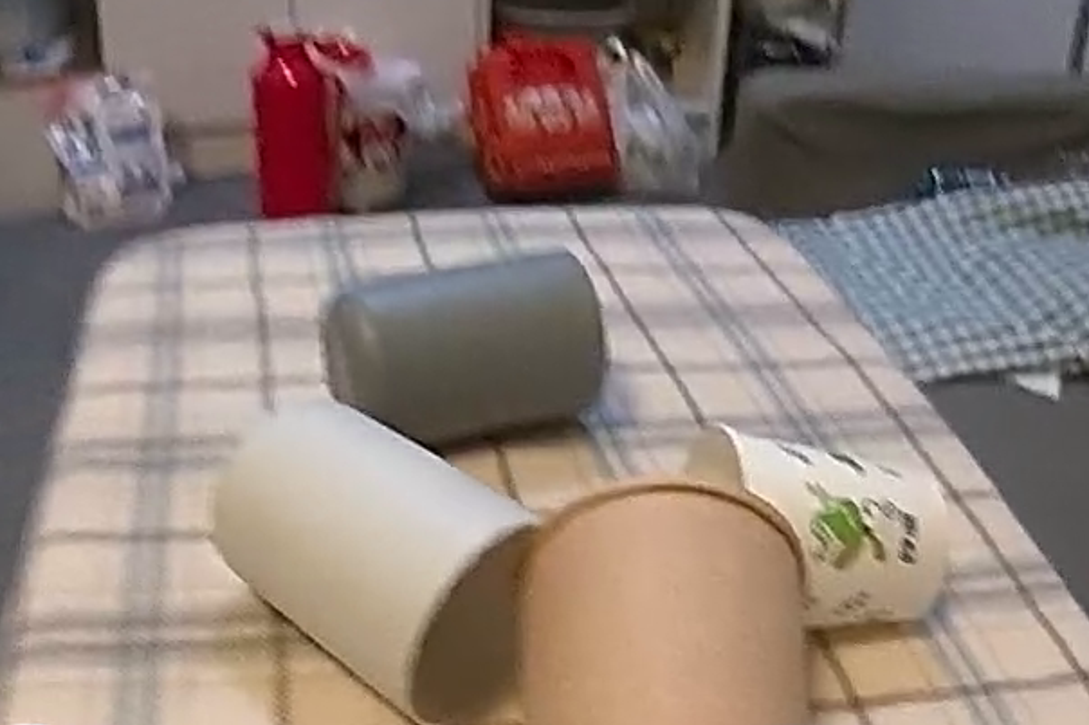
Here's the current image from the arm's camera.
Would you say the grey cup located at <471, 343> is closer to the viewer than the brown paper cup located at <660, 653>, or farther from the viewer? Farther
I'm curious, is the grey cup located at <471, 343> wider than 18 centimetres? No
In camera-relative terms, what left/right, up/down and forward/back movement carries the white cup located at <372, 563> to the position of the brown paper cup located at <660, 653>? Right: 7.2 centimetres, down: 1.8 centimetres and back: 5.1 centimetres
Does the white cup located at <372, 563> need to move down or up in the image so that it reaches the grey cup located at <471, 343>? Up
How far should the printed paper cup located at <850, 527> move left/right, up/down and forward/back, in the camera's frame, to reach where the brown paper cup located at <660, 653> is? Left: 7.9 centimetres, down: 2.6 centimetres and back: 7.0 centimetres
